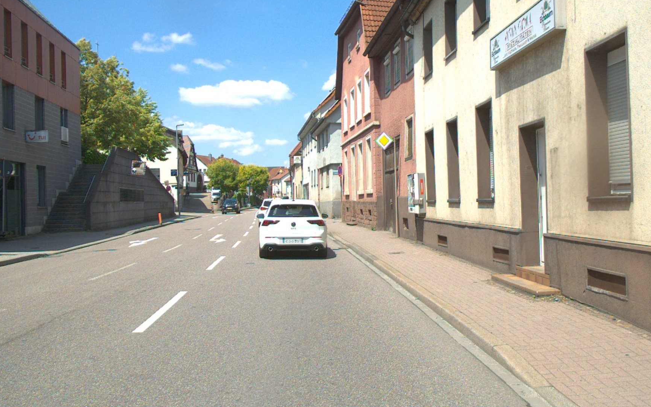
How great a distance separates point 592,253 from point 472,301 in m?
1.72

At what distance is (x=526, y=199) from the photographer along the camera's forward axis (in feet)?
30.5

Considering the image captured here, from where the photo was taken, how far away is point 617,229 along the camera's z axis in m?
6.65

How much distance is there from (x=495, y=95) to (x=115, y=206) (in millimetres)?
26874

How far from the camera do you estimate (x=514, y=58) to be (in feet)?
30.5

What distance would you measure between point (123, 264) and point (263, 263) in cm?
339

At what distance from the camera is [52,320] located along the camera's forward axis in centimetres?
778

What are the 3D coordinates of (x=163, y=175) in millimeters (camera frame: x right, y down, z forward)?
(-18608, -3089, 70667)

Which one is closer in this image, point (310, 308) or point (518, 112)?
point (310, 308)

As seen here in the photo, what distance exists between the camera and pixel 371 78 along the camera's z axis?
24.8m

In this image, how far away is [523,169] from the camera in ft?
30.5

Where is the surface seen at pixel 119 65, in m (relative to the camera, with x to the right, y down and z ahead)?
(-15.94, -10.21, 47.50)

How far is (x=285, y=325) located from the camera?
7385mm

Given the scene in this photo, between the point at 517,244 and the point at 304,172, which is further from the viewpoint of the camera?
the point at 304,172

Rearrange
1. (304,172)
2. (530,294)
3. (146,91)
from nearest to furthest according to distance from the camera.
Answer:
(530,294), (146,91), (304,172)

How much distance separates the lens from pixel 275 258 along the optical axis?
1559cm

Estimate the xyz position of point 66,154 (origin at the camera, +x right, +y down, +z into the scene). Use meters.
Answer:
(-13.30, -2.38, 31.53)

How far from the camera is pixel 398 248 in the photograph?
16175mm

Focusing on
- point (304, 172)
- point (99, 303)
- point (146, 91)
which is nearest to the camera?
point (99, 303)

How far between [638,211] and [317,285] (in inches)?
224

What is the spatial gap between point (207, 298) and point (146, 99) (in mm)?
47943

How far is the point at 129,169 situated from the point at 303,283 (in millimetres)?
28441

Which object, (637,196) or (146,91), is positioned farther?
(146,91)
